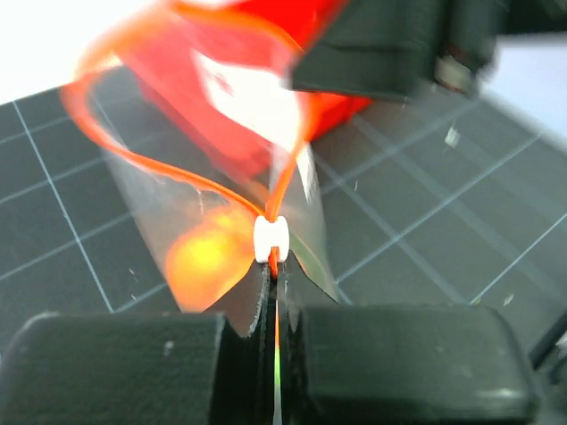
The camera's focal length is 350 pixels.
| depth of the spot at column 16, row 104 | 21 in |
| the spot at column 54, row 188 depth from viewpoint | 18 in |
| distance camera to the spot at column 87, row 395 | 1 in |
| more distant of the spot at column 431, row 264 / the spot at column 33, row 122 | the spot at column 33, row 122 |
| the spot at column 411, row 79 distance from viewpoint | 6 in |
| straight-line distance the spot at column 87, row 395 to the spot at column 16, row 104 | 26 in |
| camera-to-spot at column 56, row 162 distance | 19 in |
